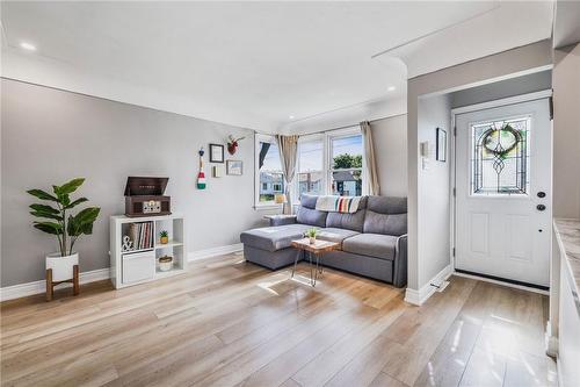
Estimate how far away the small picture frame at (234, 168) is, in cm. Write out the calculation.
Edges: (226, 167), (243, 167)
True size ≈ 30.7 cm
Apparent size = 243 − 226 = 17 px
Focal length ≈ 250 px
Depth = focal length × true size / apparent size = 250 × 30.7 / 17 = 451.5 cm
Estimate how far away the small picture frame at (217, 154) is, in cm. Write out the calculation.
Edges: (216, 143), (216, 163)
True size ≈ 32.9 cm
Apparent size = 163 − 143 = 20 px
Depth = focal length × true size / apparent size = 250 × 32.9 / 20 = 411.2 cm
